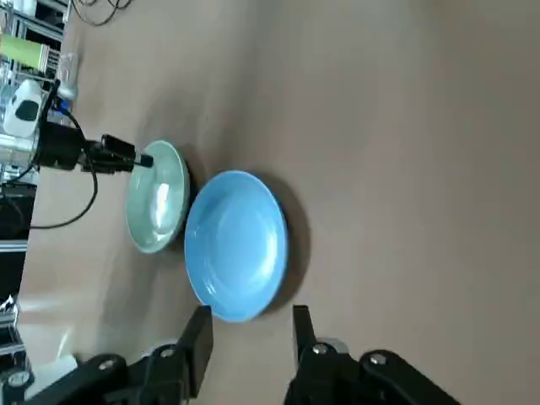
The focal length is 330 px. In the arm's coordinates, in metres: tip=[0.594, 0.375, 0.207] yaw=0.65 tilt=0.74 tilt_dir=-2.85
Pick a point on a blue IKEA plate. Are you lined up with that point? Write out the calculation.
Blue IKEA plate: pixel (237, 242)
Going straight down, the gripper lands at: (403, 280)
Error right in the image ~ -0.224 m
Error up in the image ~ 0.039 m
Image right, in the arm's axes = (cos(yaw), sin(yaw)) = (cos(0.65), sin(0.65)) = (0.796, 0.605)
Image up, in the arm's axes = (-sin(yaw), cos(yaw)) = (-0.605, 0.796)
Move = error right * image right + error up * image up = -0.224 * (0.796, 0.605) + 0.039 * (-0.605, 0.796) = (-0.202, -0.104) m
New position = tip + move = (0.594, 0.375) + (-0.202, -0.104) = (0.392, 0.271) m
Distance to move = sqrt((-0.202)**2 + (-0.104)**2) = 0.227 m
Lined up (within 0.02 m)? 0.227 >= 0.02, so no
